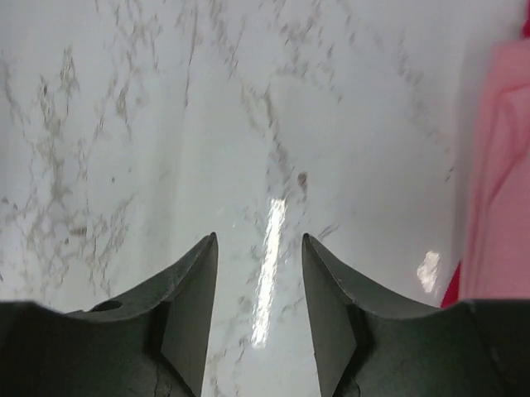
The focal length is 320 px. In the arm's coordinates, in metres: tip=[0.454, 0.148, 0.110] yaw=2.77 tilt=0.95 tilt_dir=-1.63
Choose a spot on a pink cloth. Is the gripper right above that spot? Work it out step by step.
Pink cloth: pixel (495, 265)
Where the gripper would land: (309, 230)
Offset right in the image ≈ 0.101 m
Offset up in the image ≈ -0.010 m
Image right, in the arm's axes = (cos(yaw), sin(yaw)) = (cos(2.77), sin(2.77)) = (-0.932, 0.363)
Image up, in the arm's axes = (-sin(yaw), cos(yaw)) = (-0.363, -0.932)
Move = offset right · image right + offset up · image up = 0.101 · (-0.932, 0.363) + (-0.010) · (-0.363, -0.932) = (-0.091, 0.046) m
Goal = tip + move = (0.454, 0.148) + (-0.091, 0.046) = (0.363, 0.194) m
Length of the move = √((-0.091)² + 0.046²) = 0.102 m
Lined up (within 0.02 m)? 0.102 ≥ 0.02, so no
